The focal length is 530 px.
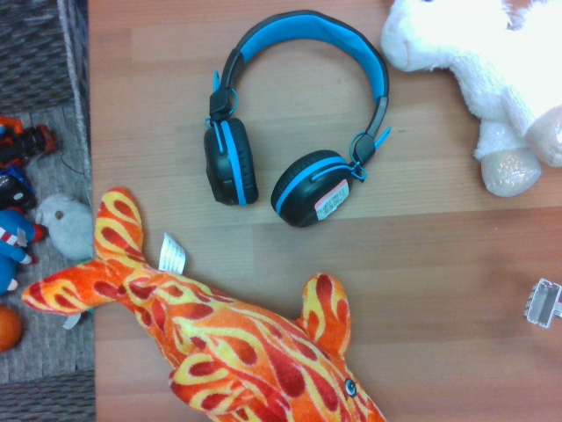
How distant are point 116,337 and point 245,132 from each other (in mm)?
194

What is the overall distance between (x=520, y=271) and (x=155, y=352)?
0.294 metres

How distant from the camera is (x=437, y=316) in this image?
16.56 inches

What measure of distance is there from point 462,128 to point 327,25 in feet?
0.441

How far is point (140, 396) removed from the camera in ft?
1.394

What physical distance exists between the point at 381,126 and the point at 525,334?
0.197m

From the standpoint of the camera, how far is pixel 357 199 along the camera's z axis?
0.426m

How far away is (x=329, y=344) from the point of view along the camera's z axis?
37.9 centimetres

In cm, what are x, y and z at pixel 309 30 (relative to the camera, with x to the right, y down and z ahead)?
(2.2, -13.8, 42.2)

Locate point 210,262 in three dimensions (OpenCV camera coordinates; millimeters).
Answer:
(-58, 45, 426)

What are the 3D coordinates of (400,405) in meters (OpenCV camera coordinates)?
(0.092, 0.155, 0.417)

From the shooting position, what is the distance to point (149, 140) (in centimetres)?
43.3

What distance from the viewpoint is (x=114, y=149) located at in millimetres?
433

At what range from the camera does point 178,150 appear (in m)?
0.432

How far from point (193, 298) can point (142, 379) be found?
10.4cm

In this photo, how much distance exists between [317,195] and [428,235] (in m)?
0.108

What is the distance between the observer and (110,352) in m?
0.427

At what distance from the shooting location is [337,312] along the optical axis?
384 mm
